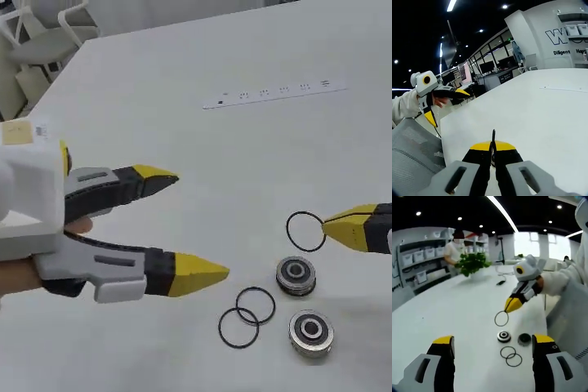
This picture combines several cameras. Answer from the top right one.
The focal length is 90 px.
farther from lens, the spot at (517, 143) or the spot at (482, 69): The spot at (482, 69).
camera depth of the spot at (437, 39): 214.8 cm.
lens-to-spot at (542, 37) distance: 158.3 cm.
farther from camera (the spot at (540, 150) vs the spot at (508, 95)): The spot at (508, 95).
